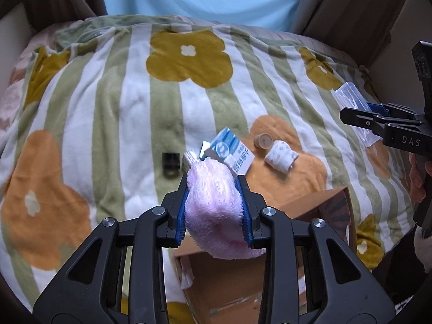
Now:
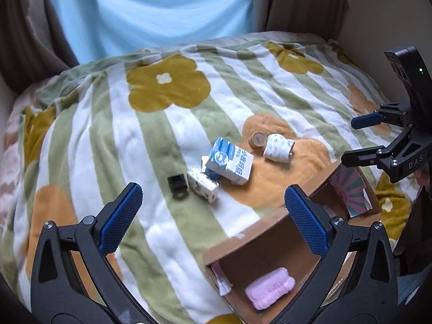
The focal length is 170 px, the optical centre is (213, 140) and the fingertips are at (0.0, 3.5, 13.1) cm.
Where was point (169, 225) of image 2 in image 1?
[151, 200]
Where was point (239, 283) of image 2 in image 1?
[199, 282]
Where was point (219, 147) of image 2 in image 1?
[223, 138]
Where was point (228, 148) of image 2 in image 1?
[232, 141]
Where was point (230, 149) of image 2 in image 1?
[234, 143]
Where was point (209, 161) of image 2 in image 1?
[209, 149]
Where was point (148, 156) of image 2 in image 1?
[150, 125]
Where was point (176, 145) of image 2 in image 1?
[181, 122]
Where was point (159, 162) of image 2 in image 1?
[159, 134]
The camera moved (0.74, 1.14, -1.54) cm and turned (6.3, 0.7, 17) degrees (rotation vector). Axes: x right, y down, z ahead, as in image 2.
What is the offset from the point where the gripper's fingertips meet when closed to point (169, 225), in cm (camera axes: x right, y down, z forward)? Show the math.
In image 1: (151, 200)
Lens distortion: too large to triangulate
Depth by eye ≈ 28.5 cm
Right of the camera ≈ -8.4 cm
Down from the camera ≈ 16.1 cm
From the fingertips = (right, down, depth) - fingertips = (-8.4, 16.1, 28.5) - (0.0, 3.5, 13.1) = (-8.4, 12.6, 15.4) cm
Between the fingers? no
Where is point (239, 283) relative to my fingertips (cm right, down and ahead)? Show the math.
In image 1: (199, 282)
Lens distortion: too large to triangulate
Depth by eye ≈ 21.3 cm
Right of the camera ≈ 4.4 cm
Down from the camera ≈ 24.8 cm
From the fingertips = (right, down, depth) - fingertips = (4.4, 24.8, 21.3) - (0.0, 3.5, 13.1) = (4.4, 21.3, 8.2) cm
Between the fingers? no
